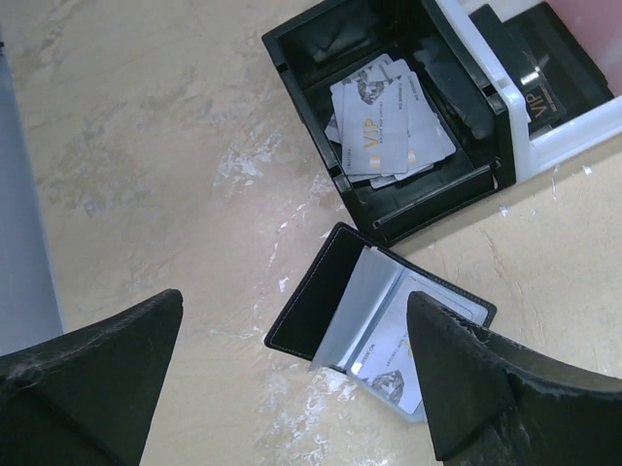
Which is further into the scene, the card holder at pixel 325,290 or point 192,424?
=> point 192,424
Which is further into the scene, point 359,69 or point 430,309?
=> point 359,69
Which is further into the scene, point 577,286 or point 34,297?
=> point 34,297
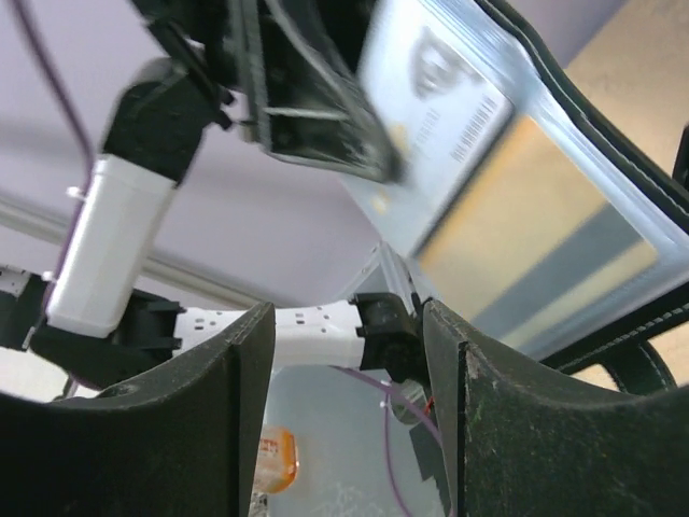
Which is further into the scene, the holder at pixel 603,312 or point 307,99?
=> point 307,99
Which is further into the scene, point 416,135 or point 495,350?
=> point 416,135
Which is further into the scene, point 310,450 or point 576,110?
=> point 310,450
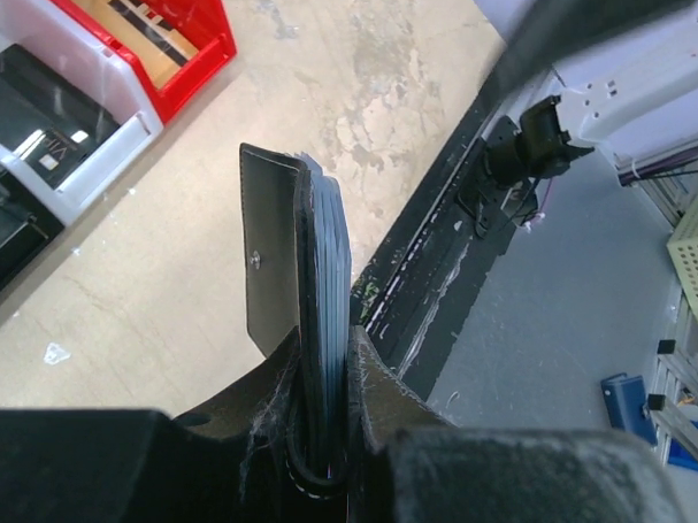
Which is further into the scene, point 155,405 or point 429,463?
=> point 155,405
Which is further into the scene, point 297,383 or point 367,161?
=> point 367,161
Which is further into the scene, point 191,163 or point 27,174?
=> point 191,163
